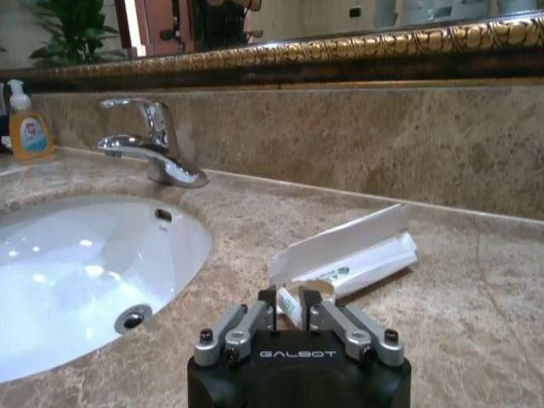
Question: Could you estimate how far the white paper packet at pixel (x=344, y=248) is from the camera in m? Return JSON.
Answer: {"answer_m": 0.266}

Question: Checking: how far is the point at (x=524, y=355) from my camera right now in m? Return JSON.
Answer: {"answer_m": 0.197}

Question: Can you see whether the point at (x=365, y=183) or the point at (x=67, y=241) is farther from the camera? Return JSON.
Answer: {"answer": "point at (x=67, y=241)"}

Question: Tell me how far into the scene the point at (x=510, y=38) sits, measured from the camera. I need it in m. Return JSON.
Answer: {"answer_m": 0.310}

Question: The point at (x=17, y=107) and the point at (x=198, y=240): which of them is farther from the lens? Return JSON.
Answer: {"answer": "point at (x=17, y=107)"}

